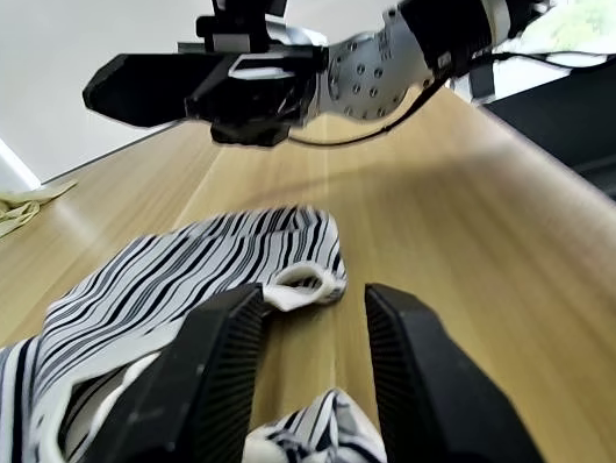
Between pixel (408, 121) and pixel (179, 337), the more distant from the lens is pixel (408, 121).
Comparing pixel (110, 317) and pixel (58, 376), the smaller distance from the camera belongs to pixel (58, 376).
Checking pixel (403, 332) against pixel (405, 122), the one with less depth is pixel (403, 332).
